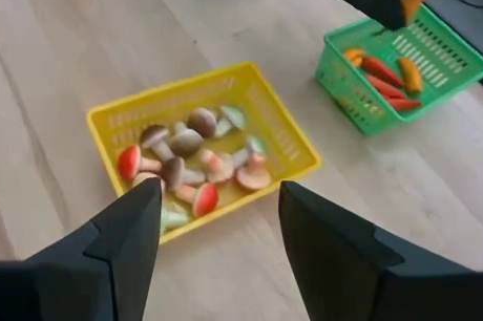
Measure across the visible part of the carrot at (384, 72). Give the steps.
Physical size: about 5.2 cm
Opposite edges: (362, 60), (403, 83)
Size in the image = sqrt((403 - 362)^2 + (83 - 60)^2) = 47 px
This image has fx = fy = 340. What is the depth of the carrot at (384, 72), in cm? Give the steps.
Depth = focal length * physical size / size in the image = 340 * 5.2 / 47 = 37.6 cm
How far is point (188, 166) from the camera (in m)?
0.30
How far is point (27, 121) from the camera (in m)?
0.30
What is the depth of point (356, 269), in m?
0.07
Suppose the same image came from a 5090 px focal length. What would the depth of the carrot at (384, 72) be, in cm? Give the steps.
Depth = focal length * physical size / size in the image = 5090 * 5.2 / 47 = 563.1 cm
